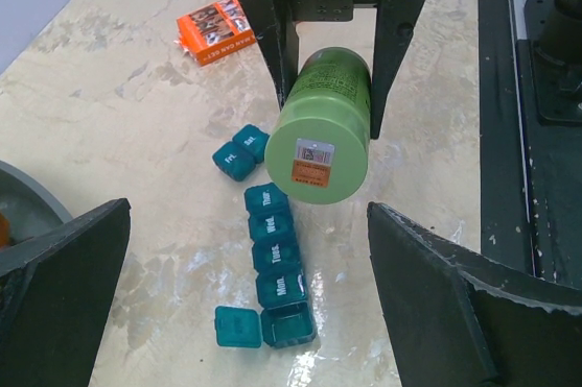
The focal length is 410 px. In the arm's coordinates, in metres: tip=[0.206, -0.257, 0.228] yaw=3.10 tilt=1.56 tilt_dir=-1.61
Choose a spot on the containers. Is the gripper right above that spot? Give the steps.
Containers: at (274, 254)
Where the gripper would land: (325, 359)
Error right in the picture ≈ -0.032 m
Error up in the picture ≈ 0.079 m
Picture right, in the arm's axes = (cos(yaw), sin(yaw)) = (cos(3.10), sin(3.10)) = (-0.999, 0.042)
Picture up, in the arm's axes = (-sin(yaw), cos(yaw)) = (-0.042, -0.999)
Move = error right · picture right + error up · picture up = -0.032 · (-0.999, 0.042) + 0.079 · (-0.042, -0.999) = (0.029, -0.080) m
New position = tip + move = (0.206, -0.257) + (0.029, -0.080) = (0.235, -0.337) m
Length of the move = √(0.029² + (-0.080)²) = 0.085 m
Lined up (within 0.02 m)? 0.085 ≥ 0.02, so no
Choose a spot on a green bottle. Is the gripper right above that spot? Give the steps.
Green bottle: at (318, 139)
Where the gripper would land: (325, 359)
Error right in the picture ≈ 0.027 m
Error up in the picture ≈ 0.047 m
Picture right, in the arm's axes = (cos(yaw), sin(yaw)) = (cos(3.10), sin(3.10)) = (-0.999, 0.042)
Picture up, in the arm's axes = (-sin(yaw), cos(yaw)) = (-0.042, -0.999)
Move = error right · picture right + error up · picture up = 0.027 · (-0.999, 0.042) + 0.047 · (-0.042, -0.999) = (-0.029, -0.046) m
New position = tip + move = (0.206, -0.257) + (-0.029, -0.046) = (0.177, -0.303) m
Length of the move = √((-0.029)² + (-0.046)²) = 0.054 m
Lined up (within 0.02 m)? 0.054 ≥ 0.02, so no
